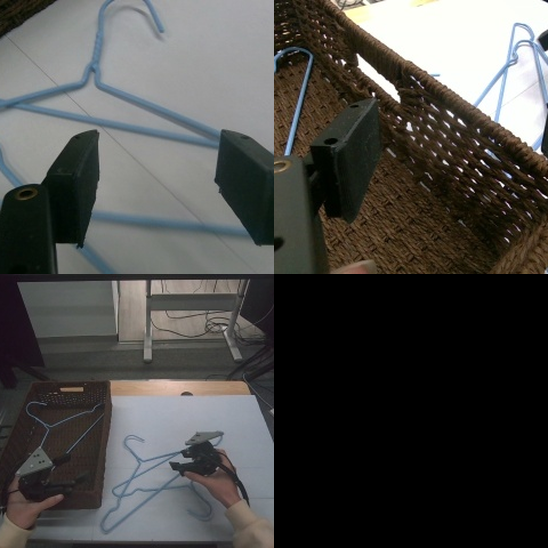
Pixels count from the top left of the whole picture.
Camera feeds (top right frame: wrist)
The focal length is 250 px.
The spot at (496, 104) lies at roughly 32.5cm from the camera.
The basket wall at (443, 97) lies at roughly 16.6cm from the camera.
The spot at (342, 76) lies at roughly 28.9cm from the camera.
The spot at (486, 216) lies at roughly 18.3cm from the camera.
The spot at (358, 157) lies at roughly 9.0cm from the camera.
The spot at (431, 197) lies at roughly 23.5cm from the camera.
